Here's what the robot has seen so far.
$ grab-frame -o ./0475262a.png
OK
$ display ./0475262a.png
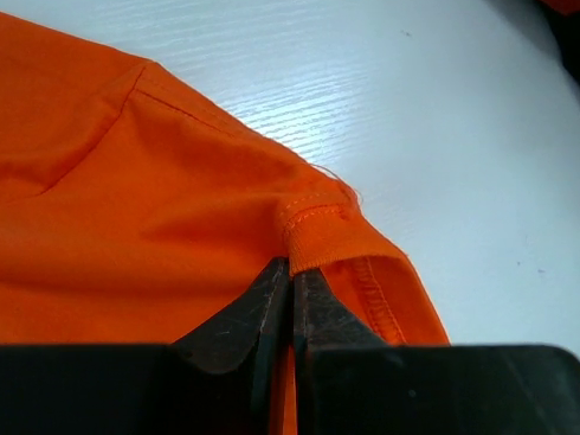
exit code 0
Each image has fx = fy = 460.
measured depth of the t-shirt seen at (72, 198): 18.8 centimeters.
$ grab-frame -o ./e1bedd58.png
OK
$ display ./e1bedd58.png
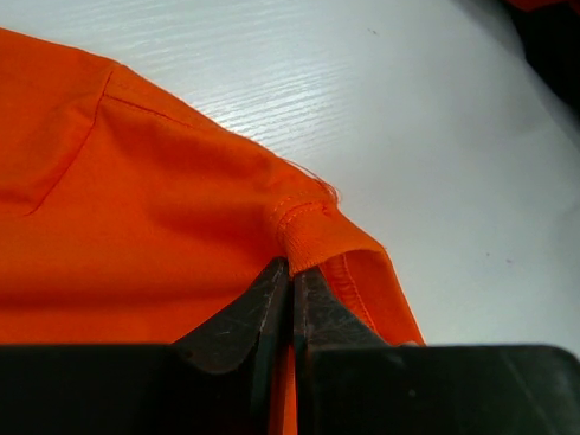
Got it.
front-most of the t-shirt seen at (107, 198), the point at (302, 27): The t-shirt seen at (107, 198).
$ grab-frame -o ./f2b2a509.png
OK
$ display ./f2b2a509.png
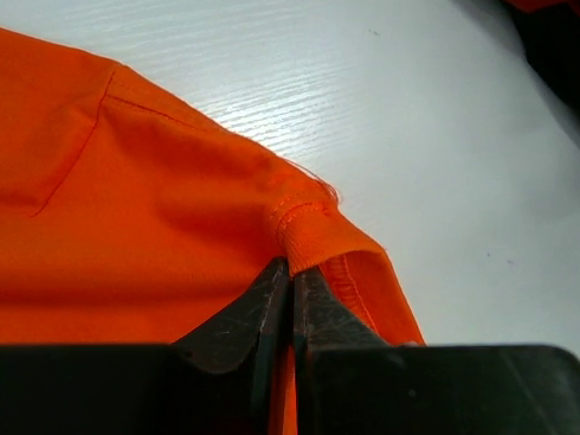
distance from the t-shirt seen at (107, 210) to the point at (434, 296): 16.8 centimeters.
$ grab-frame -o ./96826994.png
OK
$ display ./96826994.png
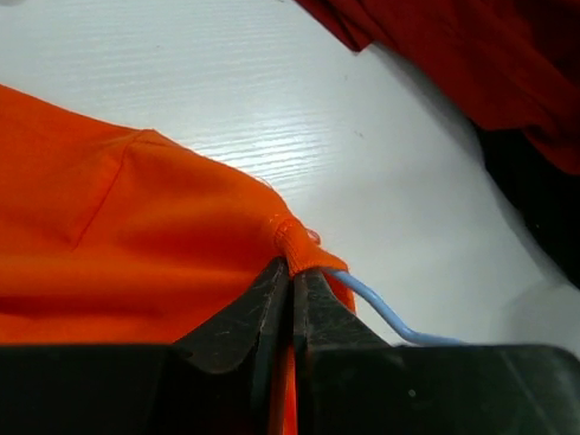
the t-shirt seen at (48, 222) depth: 19.0 centimeters.
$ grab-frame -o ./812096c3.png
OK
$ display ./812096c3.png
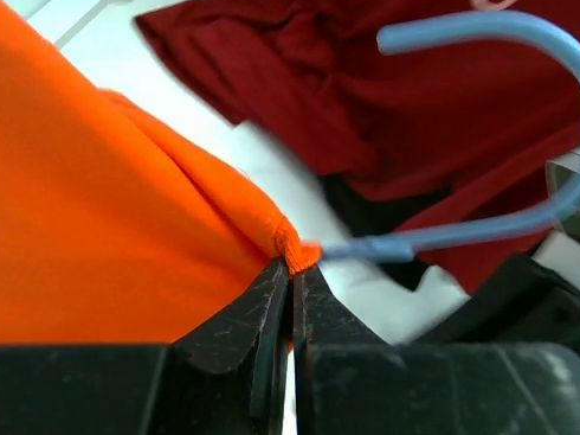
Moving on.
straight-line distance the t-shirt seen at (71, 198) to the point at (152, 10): 41.7 centimeters.
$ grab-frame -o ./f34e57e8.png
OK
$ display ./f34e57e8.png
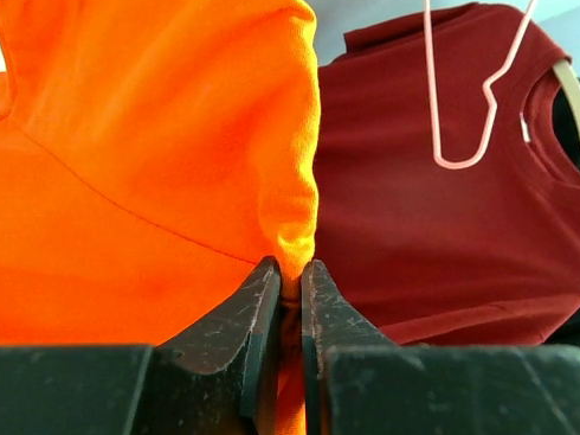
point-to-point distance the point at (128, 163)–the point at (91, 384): 14.4 centimeters.
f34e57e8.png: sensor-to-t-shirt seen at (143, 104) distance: 16.2 centimeters.
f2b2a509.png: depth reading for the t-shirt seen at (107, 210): 19.0 centimeters.
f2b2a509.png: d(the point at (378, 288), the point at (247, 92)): 12.3 centimeters.
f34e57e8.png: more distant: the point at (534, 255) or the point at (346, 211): The point at (346, 211).
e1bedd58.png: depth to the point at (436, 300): 24.4 centimeters.
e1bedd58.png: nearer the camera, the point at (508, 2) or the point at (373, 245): The point at (373, 245).
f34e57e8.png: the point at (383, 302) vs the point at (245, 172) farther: The point at (383, 302).
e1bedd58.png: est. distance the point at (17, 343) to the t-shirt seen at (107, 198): 6.4 centimeters.
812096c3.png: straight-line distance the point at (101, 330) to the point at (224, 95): 38.1 centimeters.
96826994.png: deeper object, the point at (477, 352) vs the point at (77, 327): The point at (77, 327).
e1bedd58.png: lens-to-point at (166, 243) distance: 18.9 centimeters.
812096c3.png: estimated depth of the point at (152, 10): 52.4 centimeters.
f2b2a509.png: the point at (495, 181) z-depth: 27.3 centimeters.
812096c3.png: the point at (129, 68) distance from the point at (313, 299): 44.2 centimeters.
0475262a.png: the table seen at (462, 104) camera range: 26.1 centimeters.
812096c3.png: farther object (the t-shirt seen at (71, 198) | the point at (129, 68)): The point at (129, 68).
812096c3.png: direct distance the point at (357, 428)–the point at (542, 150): 37.9 centimeters.
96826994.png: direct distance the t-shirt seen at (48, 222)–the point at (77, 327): 4.4 centimeters.
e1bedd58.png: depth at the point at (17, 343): 18.0 centimeters.
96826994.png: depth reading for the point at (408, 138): 33.3 centimeters.
